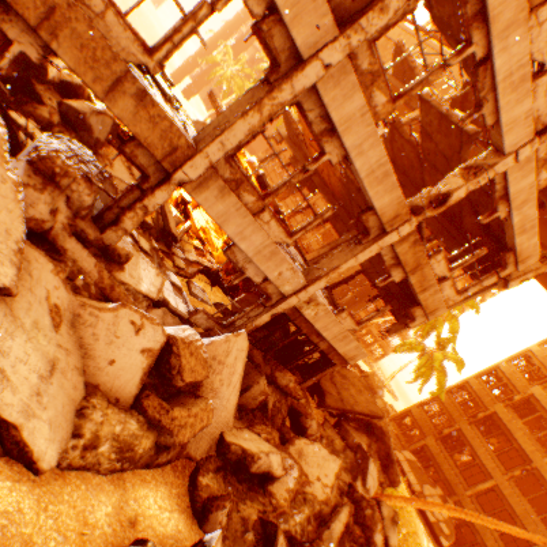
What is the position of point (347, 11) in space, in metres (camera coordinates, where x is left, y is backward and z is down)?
(-1.13, -7.99, -4.17)

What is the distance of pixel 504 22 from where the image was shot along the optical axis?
355 inches

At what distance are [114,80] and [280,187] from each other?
3.94 metres

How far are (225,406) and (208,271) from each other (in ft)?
21.1

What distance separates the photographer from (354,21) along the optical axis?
26.2 ft

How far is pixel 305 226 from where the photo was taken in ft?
35.5

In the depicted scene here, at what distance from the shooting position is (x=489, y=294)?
64414mm

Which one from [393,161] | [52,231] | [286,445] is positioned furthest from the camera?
[393,161]

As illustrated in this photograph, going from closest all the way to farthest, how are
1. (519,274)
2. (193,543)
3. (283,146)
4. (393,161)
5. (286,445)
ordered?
(193,543) → (286,445) → (519,274) → (393,161) → (283,146)

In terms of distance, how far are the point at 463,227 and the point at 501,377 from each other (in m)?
31.5

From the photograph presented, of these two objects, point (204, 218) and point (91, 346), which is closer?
point (91, 346)

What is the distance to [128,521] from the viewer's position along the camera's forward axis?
677 cm

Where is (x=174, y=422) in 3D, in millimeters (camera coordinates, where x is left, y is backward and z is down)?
(1935, -8028, 2924)

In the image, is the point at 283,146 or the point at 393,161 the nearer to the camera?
the point at 393,161

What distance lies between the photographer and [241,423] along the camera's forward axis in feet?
37.1

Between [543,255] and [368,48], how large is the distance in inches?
447

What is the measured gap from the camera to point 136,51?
7.12 meters

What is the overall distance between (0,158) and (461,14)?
8122 mm

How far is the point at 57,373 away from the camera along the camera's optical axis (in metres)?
6.51

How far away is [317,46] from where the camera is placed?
8039mm

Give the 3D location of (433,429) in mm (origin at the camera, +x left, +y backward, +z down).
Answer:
(-15394, -42634, 15378)

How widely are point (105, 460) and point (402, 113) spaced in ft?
135

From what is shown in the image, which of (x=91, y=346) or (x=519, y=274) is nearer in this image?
(x=91, y=346)
